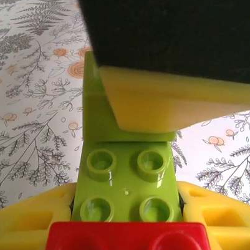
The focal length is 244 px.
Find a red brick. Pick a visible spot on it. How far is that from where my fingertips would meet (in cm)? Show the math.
Where the fingertips would meet: at (125, 195), depth ≈ 9.4 cm
Red brick: at (128, 240), depth ≈ 5.2 cm
Ahead = object depth - fingertip depth = 5.2 - 9.4 = -4.2 cm
Right of the fingertips ≈ 0.0 cm
Down from the fingertips ≈ -0.6 cm
Total distance = √(ahead² + right² + down²) = √((-4.2)² + 0.0² + (-0.6)²) = 4.2 cm
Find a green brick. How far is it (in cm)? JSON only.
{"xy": [128, 184], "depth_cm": 7.5}
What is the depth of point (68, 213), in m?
0.070
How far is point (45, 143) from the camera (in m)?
0.221
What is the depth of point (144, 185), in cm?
7.5
